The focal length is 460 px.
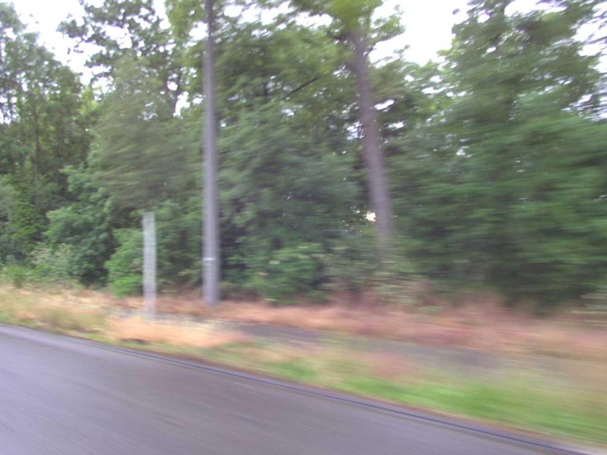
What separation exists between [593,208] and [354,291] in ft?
19.2

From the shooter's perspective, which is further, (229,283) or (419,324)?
(229,283)

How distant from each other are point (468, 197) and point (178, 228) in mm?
10241

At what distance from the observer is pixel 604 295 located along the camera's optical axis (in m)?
9.64

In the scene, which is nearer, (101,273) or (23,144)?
(101,273)

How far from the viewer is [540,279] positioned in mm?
11197

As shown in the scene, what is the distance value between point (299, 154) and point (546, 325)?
8479 mm

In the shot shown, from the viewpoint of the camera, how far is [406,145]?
47.5 feet

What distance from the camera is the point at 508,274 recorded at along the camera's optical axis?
11.8 m

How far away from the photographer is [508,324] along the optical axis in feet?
31.6

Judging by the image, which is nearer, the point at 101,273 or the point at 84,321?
the point at 84,321

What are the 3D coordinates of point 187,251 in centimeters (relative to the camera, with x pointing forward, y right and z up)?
(1764, -455, -89)

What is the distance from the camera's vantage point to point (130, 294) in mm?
16900

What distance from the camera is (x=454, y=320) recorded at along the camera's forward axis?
1006 centimetres

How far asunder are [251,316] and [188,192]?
187 inches

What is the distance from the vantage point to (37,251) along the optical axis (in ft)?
81.7

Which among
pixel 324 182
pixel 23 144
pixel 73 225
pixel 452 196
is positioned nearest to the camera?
pixel 452 196

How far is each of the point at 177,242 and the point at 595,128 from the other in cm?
1297

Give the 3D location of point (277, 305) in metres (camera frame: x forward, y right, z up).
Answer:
(14.01, -0.80, -2.34)

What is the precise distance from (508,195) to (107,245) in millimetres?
17923

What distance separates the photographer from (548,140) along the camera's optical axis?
1031cm

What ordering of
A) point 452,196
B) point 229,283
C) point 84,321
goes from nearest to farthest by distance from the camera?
point 84,321 < point 452,196 < point 229,283

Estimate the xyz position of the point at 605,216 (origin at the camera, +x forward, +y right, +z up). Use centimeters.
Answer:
(899, 559, 18)
